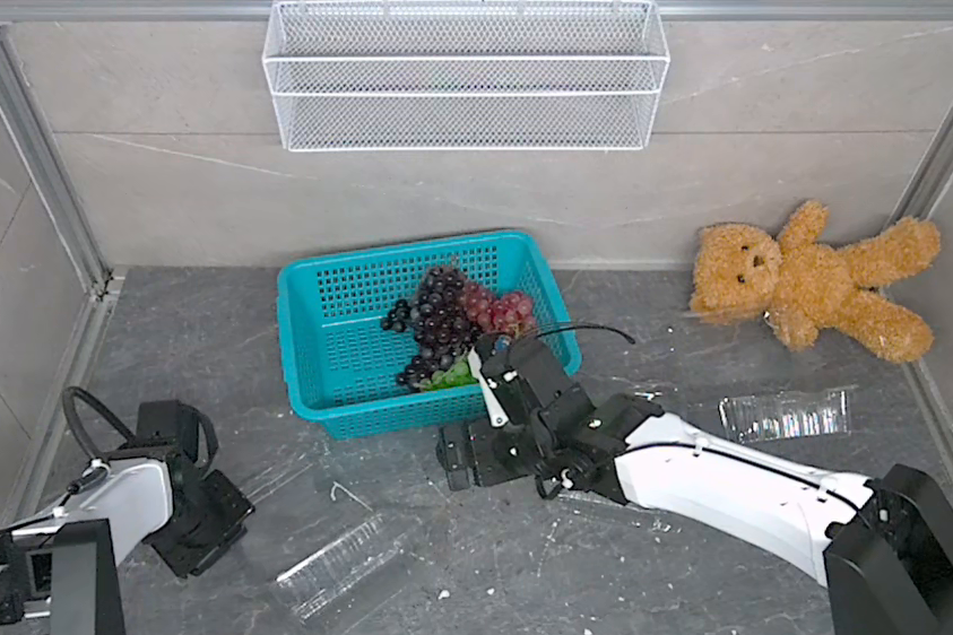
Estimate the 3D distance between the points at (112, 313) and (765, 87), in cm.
95.4
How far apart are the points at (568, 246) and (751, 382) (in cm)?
32.7
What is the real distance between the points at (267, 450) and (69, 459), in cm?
24.5
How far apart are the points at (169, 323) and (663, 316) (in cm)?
70.8
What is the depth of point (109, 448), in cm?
103.7
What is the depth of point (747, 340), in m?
1.150
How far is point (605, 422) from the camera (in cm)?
66.6
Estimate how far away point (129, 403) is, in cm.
108.3
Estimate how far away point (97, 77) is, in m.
1.017
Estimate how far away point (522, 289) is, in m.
1.135
